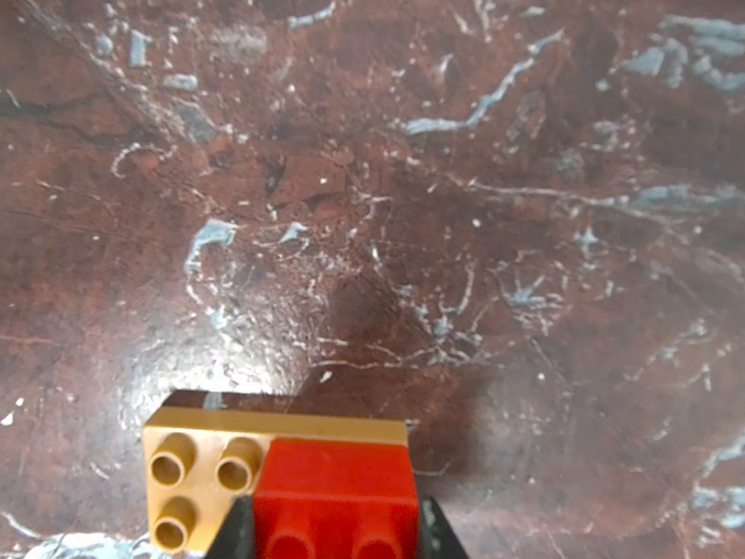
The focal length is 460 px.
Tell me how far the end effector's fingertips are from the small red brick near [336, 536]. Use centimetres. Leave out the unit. 1.0
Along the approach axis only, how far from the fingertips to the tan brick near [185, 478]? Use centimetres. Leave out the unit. 1.4
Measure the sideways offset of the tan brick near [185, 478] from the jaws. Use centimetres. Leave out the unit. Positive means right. -3.6
